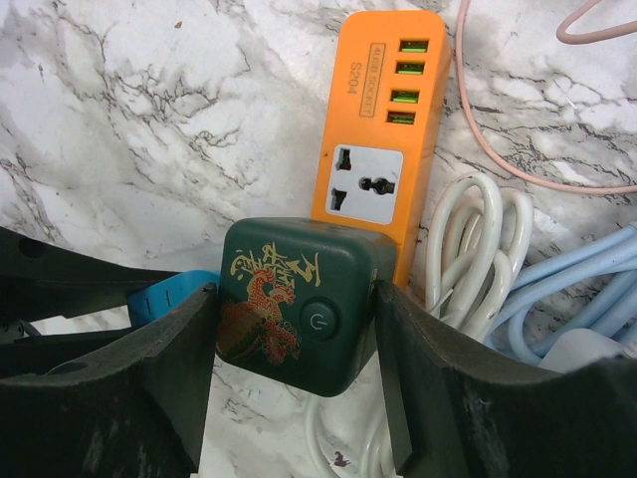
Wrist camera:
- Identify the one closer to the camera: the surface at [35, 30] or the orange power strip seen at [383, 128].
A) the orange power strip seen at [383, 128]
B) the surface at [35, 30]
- A
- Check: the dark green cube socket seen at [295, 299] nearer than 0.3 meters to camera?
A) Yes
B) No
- A
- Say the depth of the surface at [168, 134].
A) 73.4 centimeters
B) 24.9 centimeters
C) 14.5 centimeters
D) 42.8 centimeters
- B
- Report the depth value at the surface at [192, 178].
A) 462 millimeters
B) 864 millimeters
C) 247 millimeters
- C
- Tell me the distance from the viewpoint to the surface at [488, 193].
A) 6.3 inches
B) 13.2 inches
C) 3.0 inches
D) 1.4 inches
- A
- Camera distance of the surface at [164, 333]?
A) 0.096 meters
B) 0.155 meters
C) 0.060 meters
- A
